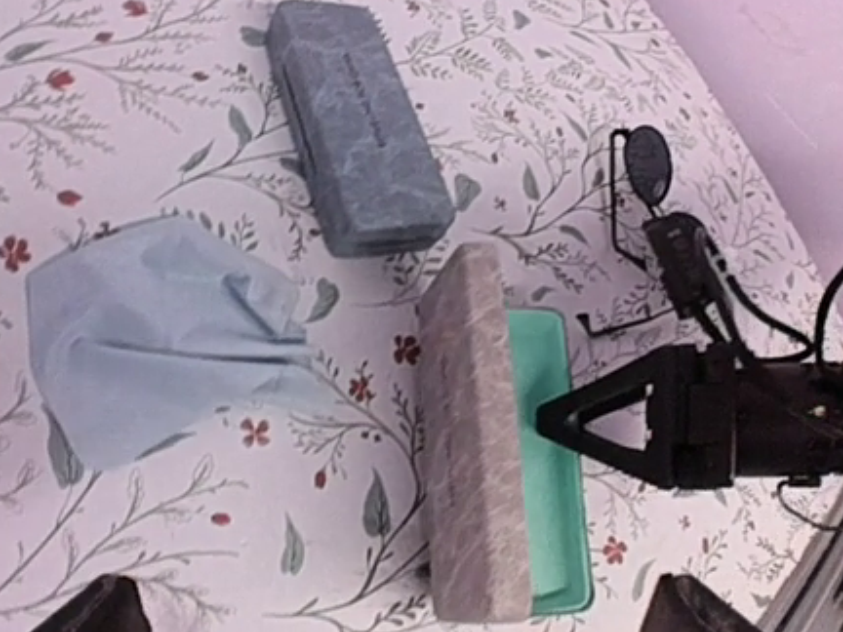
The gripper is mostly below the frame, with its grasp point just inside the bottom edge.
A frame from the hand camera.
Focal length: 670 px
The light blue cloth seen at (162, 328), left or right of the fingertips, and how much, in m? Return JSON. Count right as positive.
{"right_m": -0.100}

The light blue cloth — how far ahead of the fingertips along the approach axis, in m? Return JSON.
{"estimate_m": 0.176}

